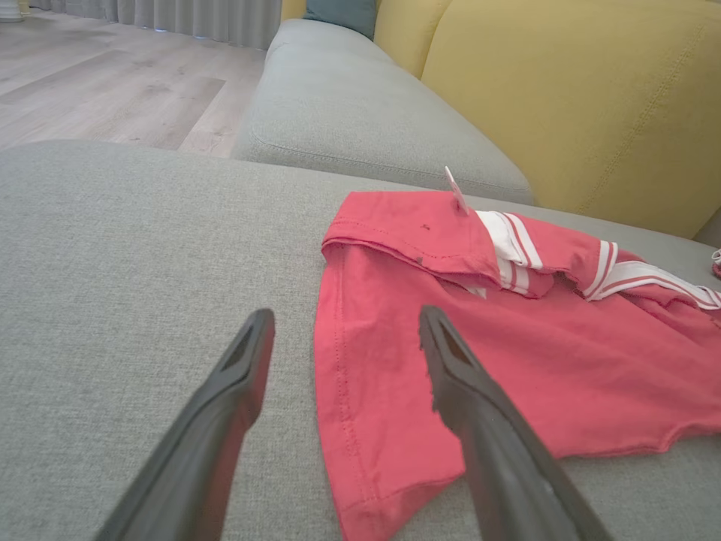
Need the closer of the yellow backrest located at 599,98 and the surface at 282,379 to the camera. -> The surface at 282,379 is the nearer one.
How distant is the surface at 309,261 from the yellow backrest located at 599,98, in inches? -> That's roughly 26.0 in.
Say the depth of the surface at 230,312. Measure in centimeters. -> The surface at 230,312 sits about 21.9 cm away.
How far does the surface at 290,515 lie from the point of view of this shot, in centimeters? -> The depth is 14.9 cm.
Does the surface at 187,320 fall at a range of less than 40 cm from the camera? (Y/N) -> Y
